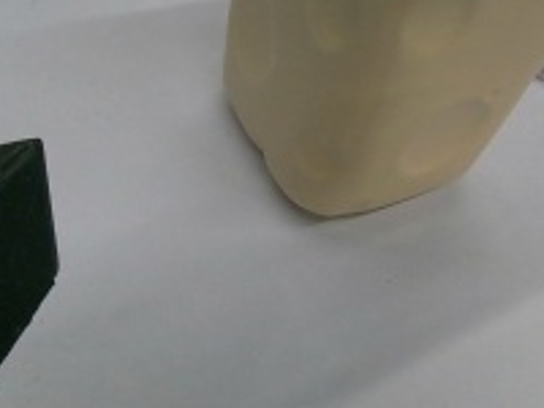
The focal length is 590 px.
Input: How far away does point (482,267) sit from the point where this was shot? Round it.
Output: It's roughly 21 cm from the lens.
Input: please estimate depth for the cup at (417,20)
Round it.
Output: 13 cm.
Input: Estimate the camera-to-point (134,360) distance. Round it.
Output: The depth is 17 cm.
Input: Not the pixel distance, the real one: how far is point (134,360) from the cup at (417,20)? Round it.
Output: 12 cm or so.
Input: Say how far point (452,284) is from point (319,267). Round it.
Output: About 5 cm, straight-line.
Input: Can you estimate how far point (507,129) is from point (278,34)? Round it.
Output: It's about 13 cm.
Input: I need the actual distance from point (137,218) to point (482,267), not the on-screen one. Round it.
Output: Around 12 cm.
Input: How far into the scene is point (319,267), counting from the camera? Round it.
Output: It's roughly 20 cm from the lens.
